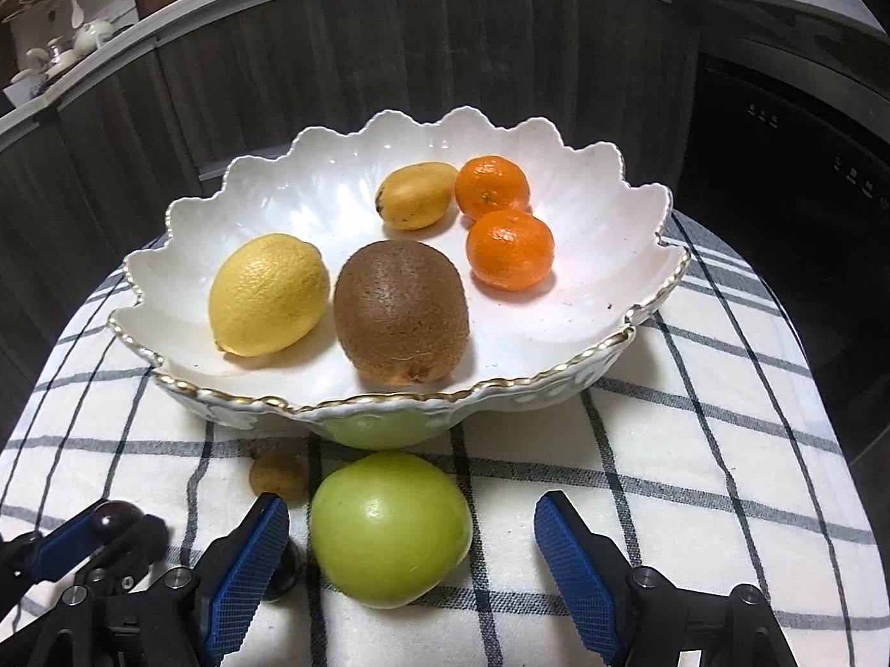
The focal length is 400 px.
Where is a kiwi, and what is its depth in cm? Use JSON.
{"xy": [399, 296], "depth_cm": 14.0}
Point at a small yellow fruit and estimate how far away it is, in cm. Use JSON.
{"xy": [413, 198], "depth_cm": 22.2}
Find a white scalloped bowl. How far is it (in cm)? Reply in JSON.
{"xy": [538, 346], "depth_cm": 17.0}
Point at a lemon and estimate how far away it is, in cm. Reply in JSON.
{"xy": [270, 291], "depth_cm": 15.7}
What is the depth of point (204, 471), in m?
0.162
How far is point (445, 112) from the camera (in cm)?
57.6
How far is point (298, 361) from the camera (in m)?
0.186
